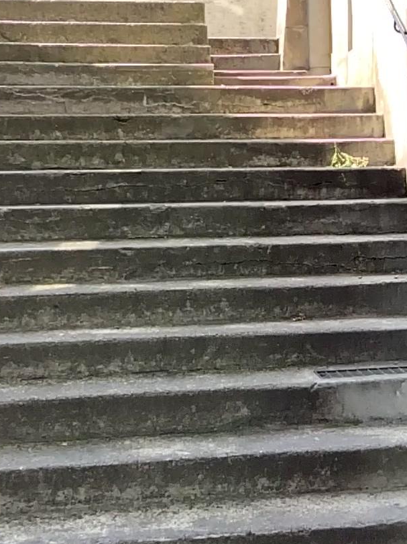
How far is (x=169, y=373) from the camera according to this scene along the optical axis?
4.26 metres

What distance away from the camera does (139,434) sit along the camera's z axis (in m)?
3.96

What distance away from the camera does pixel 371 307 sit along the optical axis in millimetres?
4683

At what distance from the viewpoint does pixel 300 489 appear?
148 inches

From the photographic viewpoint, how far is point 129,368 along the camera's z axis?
169 inches

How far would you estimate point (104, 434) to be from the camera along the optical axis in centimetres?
395

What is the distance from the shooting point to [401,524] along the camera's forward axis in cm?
357
